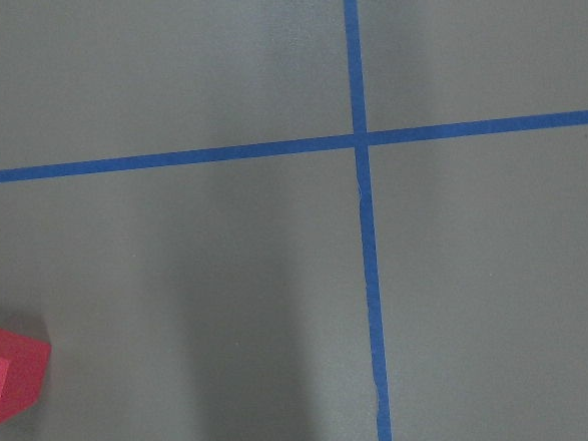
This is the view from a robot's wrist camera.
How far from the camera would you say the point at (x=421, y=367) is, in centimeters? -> Roughly 34.7 cm.
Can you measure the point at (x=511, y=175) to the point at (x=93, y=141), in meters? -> ~0.323 m
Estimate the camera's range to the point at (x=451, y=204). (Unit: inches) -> Approximately 13.6 in.
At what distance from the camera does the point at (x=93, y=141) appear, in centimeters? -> The depth is 36.9 cm.
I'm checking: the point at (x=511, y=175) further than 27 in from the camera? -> no
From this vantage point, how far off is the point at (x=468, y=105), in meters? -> Roughly 0.345 m.
